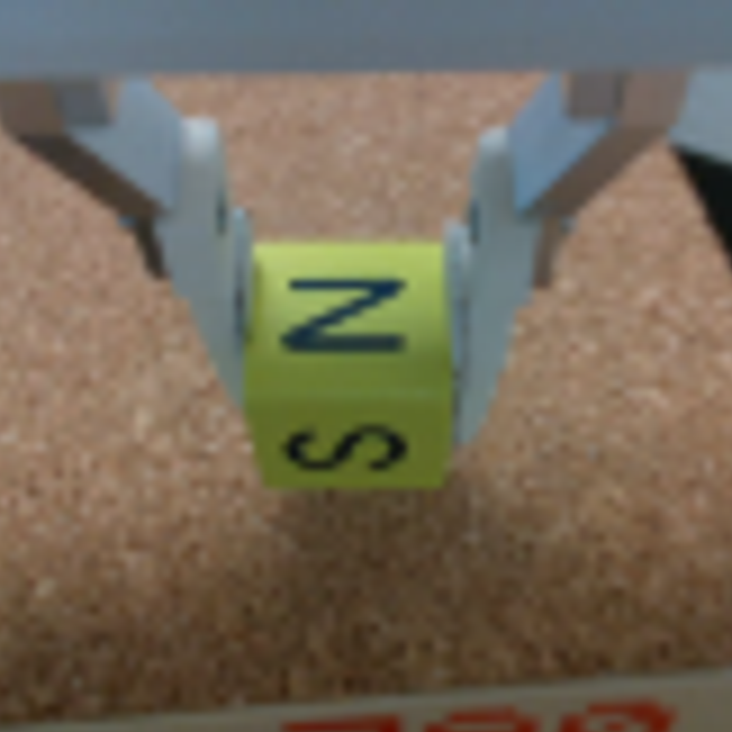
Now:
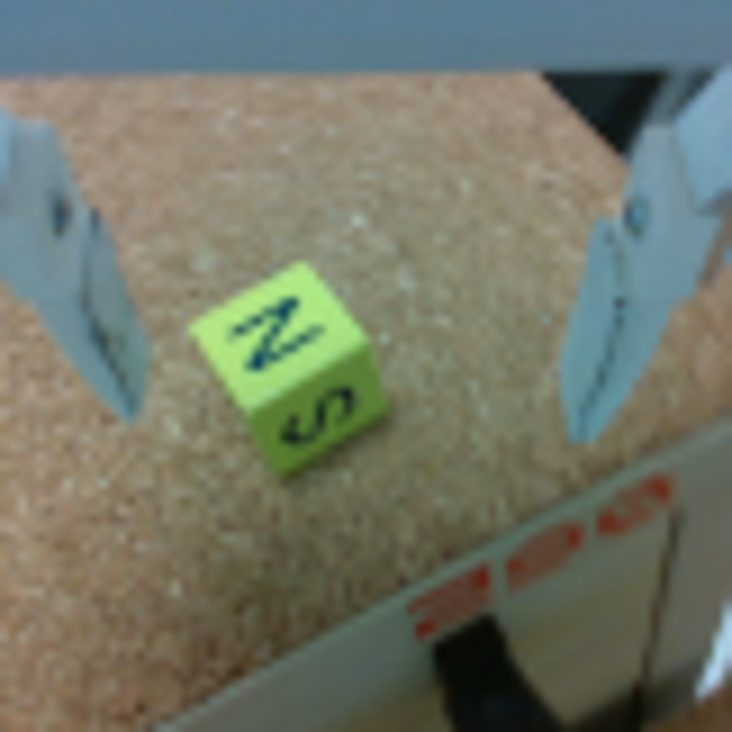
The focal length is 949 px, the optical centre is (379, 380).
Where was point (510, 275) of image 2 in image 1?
[576, 395]
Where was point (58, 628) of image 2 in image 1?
out of view
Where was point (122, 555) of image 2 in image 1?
[16, 529]
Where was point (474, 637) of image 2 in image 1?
out of view
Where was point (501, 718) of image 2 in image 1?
out of view
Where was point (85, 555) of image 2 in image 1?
out of view
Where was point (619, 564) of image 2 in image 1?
out of view
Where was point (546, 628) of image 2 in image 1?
out of view
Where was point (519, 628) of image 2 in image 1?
out of view
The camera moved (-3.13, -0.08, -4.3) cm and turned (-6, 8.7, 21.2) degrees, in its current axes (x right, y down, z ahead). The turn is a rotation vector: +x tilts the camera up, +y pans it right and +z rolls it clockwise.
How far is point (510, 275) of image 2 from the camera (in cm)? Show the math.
In image 1: (576, 395)
Lens distortion: small
With the camera's turn undone = (576, 395) rotated by (6, -8.7, -21.2) degrees = (407, 253)
Parallax in x = 407 − 510 = -103 px
Pixels from centre = 407 − 379 = 28 px
Depth = (focal length × move right − pixels from centre × move ahead) / parallax = (949 × (-3.13) − 28 × (-4.3)) / (-103) = (-2970.37 − (-120.4)) / (-103) = -2849.97 / (-103) = 27.7 cm
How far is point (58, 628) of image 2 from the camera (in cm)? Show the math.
In image 1: out of view, so can't triangulate
Estimated depth ≈ 23.7 cm
